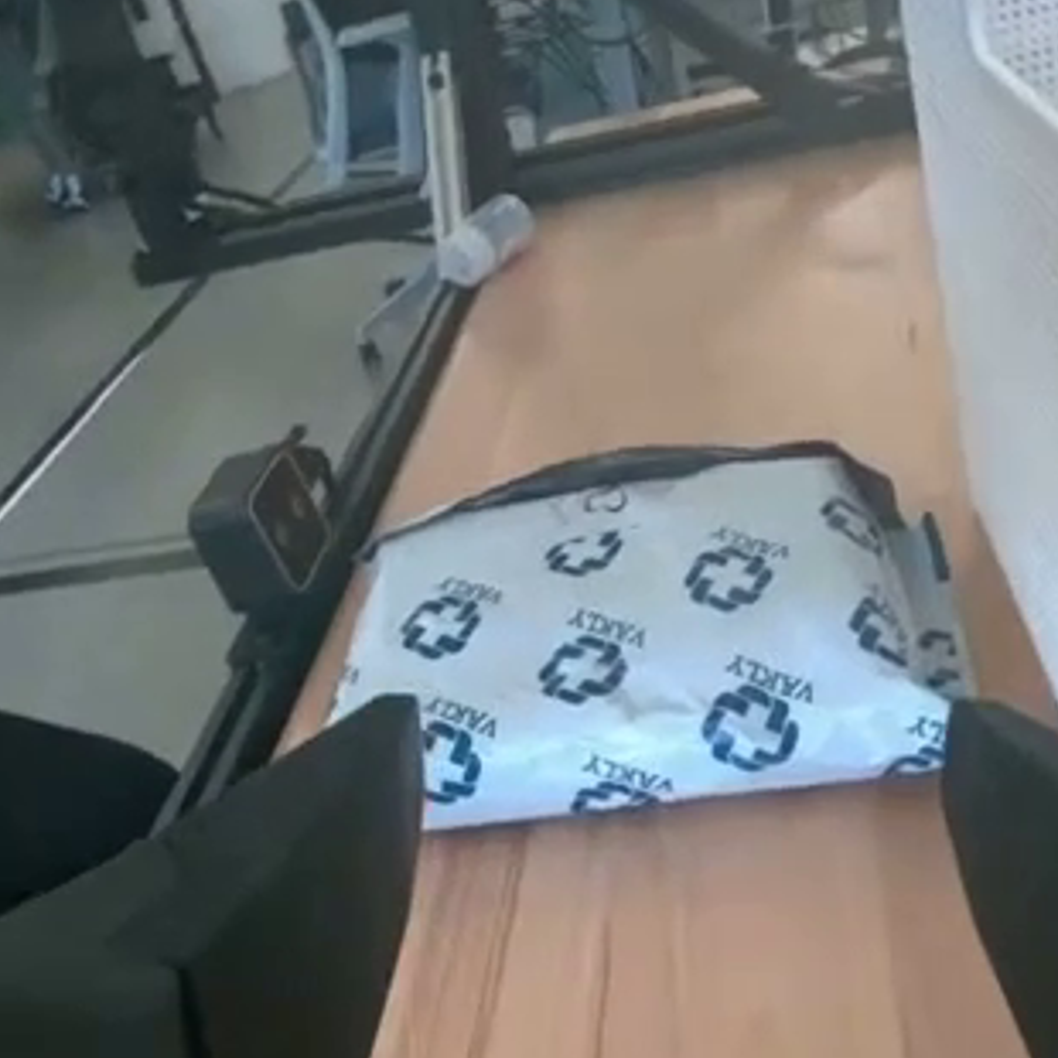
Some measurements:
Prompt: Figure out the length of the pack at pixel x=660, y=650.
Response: 18.7 cm, roughly.

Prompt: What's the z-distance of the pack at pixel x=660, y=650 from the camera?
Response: Roughly 29.5 cm from the viewpoint.

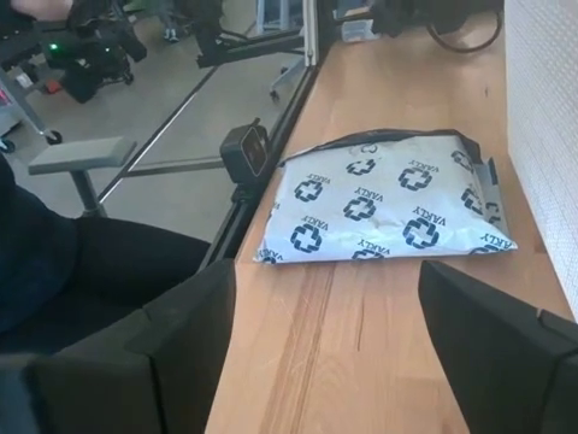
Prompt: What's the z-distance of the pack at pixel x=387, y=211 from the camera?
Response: Roughly 28.3 cm from the viewpoint.

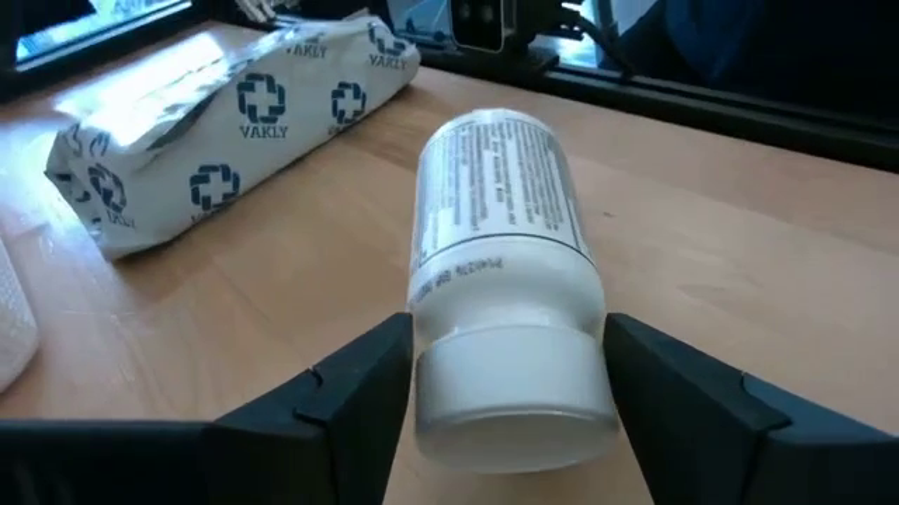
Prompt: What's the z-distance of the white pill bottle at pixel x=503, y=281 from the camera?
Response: Roughly 9.6 cm from the viewpoint.

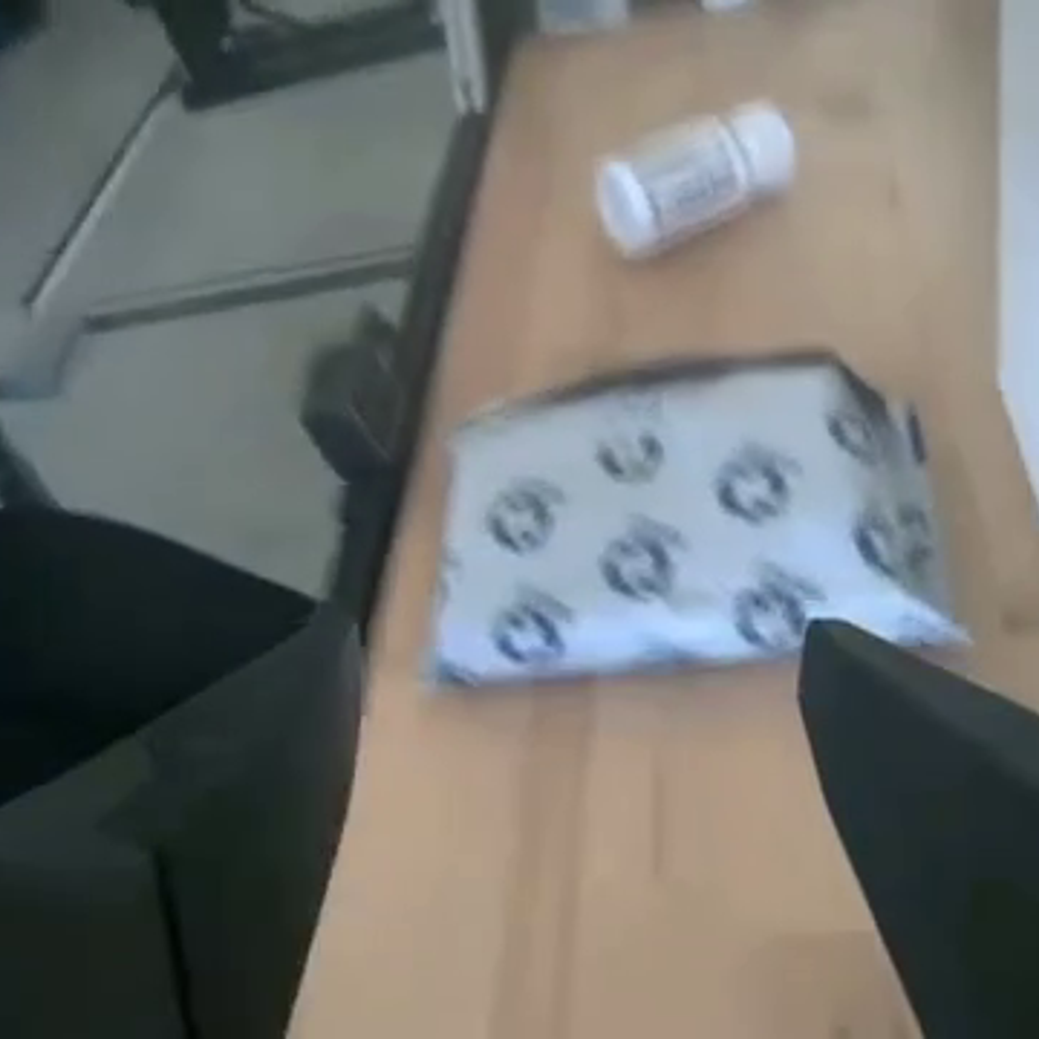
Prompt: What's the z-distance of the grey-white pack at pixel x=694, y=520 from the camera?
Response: Roughly 32.6 cm from the viewpoint.

